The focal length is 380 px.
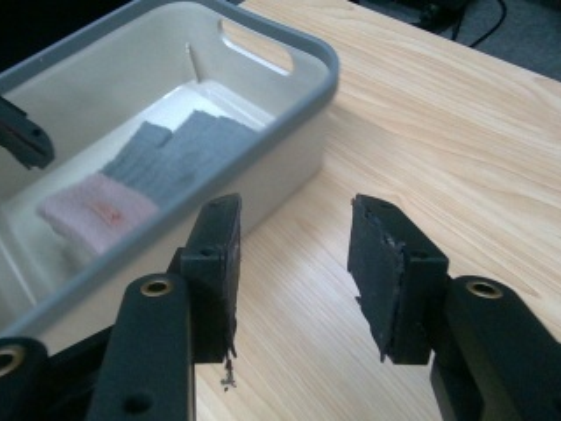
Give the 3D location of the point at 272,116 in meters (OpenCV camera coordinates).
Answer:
(-0.007, -0.081, 0.329)

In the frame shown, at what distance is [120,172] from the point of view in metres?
0.27

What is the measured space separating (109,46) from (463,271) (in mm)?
311

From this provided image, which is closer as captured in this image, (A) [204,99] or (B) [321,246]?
(B) [321,246]

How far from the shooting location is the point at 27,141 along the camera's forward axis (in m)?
0.16

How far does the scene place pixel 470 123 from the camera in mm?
316

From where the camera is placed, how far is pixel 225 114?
1.113ft

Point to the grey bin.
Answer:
(274, 106)

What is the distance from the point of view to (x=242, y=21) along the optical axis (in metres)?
0.28

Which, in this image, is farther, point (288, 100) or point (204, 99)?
point (204, 99)

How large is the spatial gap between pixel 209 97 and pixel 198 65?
0.03 meters

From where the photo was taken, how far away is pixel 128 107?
0.34 meters

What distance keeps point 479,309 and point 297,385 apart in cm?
17.1

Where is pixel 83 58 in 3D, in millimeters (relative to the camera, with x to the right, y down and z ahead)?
(-156, -120, 290)

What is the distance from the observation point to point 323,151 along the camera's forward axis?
281 mm

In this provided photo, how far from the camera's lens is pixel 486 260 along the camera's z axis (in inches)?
9.77

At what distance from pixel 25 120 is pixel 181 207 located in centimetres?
7.6

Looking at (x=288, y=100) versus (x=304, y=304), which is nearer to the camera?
(x=304, y=304)
